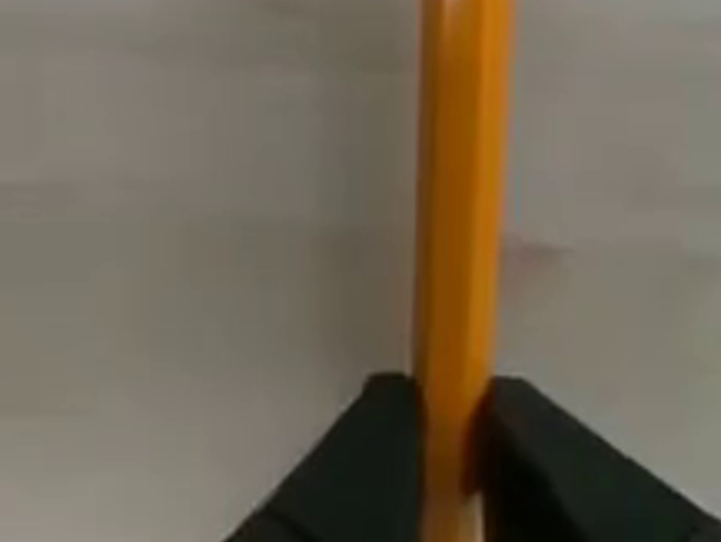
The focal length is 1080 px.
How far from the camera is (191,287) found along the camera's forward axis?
111 mm

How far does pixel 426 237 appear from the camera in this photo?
103mm

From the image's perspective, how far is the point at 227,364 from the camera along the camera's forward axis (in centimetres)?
11.5

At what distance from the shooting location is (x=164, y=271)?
0.362 ft

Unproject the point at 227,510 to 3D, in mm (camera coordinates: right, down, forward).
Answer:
(-15, 27, 121)

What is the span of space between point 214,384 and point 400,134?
3.3cm

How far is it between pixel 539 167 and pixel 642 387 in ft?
0.09

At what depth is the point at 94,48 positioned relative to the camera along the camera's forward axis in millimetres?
102

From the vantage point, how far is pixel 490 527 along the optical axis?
9.5cm

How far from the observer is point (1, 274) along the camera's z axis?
110 millimetres

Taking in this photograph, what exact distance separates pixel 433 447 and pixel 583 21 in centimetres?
4.3

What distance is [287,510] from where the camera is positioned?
0.08 metres

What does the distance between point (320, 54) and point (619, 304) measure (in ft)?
0.14

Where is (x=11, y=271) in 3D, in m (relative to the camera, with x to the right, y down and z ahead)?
(-0.036, 0.000, 0.110)

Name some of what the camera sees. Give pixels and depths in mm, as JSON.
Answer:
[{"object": "orange pencil", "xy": [463, 4], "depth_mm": 95}]
